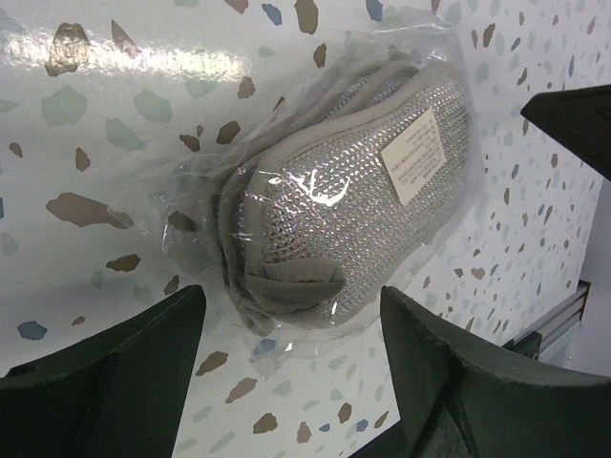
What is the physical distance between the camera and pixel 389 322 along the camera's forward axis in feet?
0.439

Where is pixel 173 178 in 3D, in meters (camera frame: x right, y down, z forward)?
(-0.062, -0.024, 0.166)

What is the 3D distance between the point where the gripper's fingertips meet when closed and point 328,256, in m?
0.022

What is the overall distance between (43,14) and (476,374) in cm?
16.8

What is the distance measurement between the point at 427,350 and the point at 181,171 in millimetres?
128

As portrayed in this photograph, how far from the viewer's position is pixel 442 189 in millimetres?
193

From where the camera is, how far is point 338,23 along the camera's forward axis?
199mm

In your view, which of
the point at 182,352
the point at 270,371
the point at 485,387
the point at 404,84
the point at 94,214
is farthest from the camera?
the point at 270,371

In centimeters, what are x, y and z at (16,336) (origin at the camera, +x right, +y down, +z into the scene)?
(-11.5, 4.1, 14.3)

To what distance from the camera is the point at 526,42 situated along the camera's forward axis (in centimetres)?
32.4

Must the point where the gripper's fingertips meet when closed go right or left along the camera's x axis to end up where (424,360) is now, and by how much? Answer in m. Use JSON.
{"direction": "right", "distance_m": 0.037}

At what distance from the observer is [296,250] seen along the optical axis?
0.145 metres

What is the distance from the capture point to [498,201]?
0.364 metres

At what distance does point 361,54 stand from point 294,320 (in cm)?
15.5

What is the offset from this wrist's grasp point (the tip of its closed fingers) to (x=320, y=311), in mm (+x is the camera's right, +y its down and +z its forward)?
(12, 9, 8)

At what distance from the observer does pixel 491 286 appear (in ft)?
1.314

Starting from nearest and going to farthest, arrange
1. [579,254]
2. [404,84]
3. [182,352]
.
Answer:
[182,352] < [404,84] < [579,254]

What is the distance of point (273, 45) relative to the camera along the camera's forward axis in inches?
7.06

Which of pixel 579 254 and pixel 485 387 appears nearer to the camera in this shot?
pixel 485 387

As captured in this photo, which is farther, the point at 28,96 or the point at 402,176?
the point at 402,176

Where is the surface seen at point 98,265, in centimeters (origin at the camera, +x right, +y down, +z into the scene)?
(-9.0, 1.4, 15.6)

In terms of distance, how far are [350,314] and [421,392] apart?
0.075 m

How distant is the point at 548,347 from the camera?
1.859ft

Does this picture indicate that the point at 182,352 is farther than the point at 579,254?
No

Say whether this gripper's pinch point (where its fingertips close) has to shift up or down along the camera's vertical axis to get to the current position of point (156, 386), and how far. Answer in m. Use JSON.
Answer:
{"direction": "down", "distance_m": 0.018}

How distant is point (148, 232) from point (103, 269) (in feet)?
0.078

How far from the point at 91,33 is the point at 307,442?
276 mm
